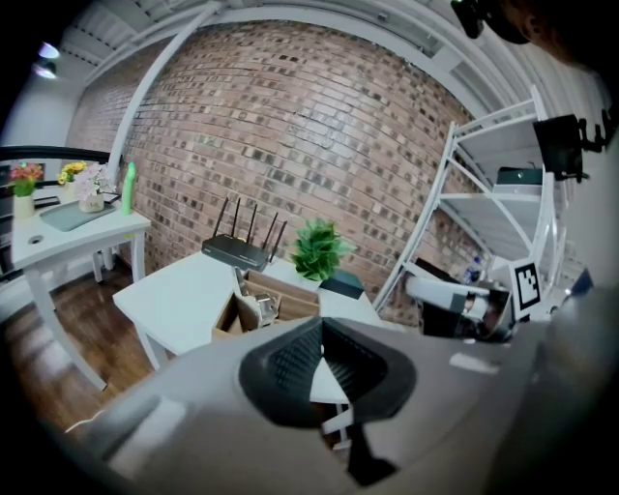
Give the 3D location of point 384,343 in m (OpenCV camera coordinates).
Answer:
(0.037, 0.051, 0.063)

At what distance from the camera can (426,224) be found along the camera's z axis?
0.66 metres

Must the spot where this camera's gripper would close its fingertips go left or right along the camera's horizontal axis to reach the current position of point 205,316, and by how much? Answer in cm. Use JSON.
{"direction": "left", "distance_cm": 25.3}

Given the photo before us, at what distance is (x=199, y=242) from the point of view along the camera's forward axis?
72.1cm

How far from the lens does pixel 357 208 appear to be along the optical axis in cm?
70.3

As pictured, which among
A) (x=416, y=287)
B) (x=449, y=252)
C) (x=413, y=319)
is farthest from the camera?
(x=413, y=319)

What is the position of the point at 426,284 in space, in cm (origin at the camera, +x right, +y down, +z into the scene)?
(13.2, 4.5, 14.3)

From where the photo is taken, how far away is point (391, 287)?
73.9cm

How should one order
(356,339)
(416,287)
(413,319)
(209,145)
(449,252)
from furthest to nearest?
(413,319) > (449,252) > (209,145) > (416,287) > (356,339)

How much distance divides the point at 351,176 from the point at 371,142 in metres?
0.22

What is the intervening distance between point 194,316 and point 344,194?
0.73m

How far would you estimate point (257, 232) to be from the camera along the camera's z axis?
28.40 inches

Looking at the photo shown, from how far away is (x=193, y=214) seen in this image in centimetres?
68.1

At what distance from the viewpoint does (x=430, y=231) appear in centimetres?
73.7

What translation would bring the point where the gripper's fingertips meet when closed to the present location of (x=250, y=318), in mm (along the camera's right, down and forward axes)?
(-116, 72, 117)

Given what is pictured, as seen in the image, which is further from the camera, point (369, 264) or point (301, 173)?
point (369, 264)

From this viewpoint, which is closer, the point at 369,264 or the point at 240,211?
the point at 240,211

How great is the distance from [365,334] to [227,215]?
2.657ft

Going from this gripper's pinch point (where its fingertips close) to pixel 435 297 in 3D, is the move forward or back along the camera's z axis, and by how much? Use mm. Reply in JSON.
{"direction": "forward", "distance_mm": 23}

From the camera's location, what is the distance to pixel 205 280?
0.37 meters

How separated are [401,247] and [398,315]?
1.641 feet

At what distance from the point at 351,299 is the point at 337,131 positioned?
81.8cm

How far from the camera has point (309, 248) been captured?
0.43 m

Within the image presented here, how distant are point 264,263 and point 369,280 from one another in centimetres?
59.1

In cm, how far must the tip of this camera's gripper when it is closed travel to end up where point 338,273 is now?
61.6

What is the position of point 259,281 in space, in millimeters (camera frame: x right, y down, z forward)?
(-134, 88, 347)

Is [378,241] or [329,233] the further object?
[378,241]
